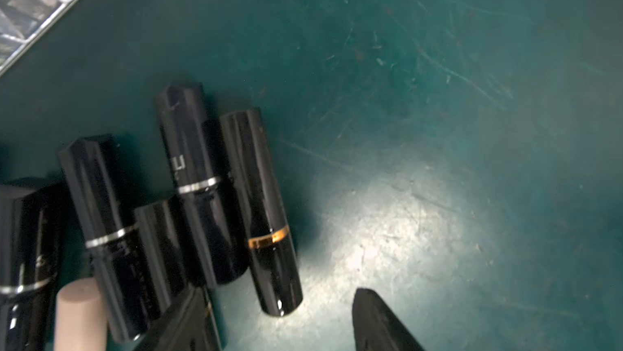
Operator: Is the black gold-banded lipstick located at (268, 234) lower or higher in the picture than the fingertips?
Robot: higher
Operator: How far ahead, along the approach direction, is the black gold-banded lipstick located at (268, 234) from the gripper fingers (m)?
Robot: 0.020 m
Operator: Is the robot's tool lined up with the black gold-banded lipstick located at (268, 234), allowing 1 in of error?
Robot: yes
